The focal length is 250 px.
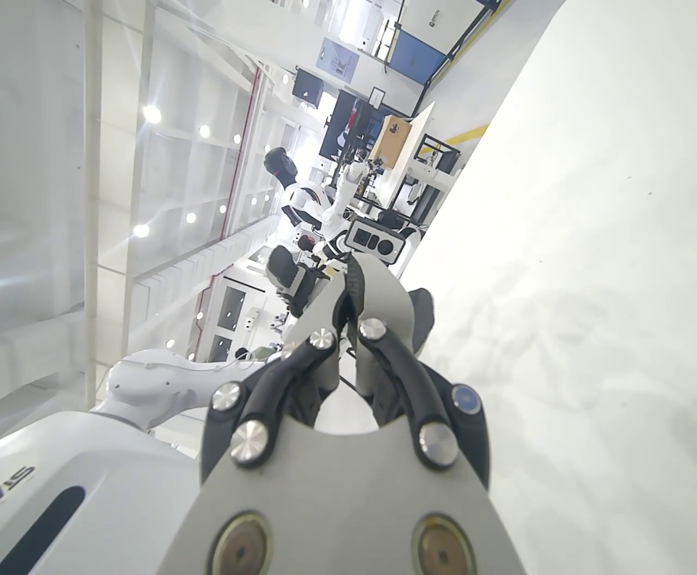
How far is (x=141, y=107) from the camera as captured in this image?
2.94 meters

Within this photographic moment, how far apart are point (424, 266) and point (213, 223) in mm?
5584

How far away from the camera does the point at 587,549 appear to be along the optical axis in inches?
5.79

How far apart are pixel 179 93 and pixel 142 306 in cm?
322.8

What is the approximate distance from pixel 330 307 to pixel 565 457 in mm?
216

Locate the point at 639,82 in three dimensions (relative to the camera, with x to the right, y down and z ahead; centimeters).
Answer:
(25.5, -17.3, 22.3)

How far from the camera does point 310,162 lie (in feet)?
17.43

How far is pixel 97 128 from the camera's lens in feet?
9.44

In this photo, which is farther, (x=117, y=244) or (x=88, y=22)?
(x=117, y=244)

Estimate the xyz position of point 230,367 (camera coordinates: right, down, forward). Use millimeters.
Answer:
(-301, 219, 537)

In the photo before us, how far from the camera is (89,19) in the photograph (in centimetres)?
245.8

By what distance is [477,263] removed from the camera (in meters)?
0.37

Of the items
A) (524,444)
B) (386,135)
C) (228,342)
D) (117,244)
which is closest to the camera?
(524,444)

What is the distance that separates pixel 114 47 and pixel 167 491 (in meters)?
4.45

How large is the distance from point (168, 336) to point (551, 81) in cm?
602.0

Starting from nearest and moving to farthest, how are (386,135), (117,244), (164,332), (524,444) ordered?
(524,444) < (386,135) < (117,244) < (164,332)

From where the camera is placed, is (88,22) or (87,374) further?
(87,374)

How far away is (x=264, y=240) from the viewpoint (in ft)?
18.70

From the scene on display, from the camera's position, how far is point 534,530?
17.8cm

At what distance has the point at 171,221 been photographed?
4050 millimetres

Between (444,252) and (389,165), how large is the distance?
1.72m

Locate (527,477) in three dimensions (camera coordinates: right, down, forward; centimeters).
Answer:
(13.1, 16.8, 19.6)

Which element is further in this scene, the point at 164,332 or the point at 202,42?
the point at 164,332
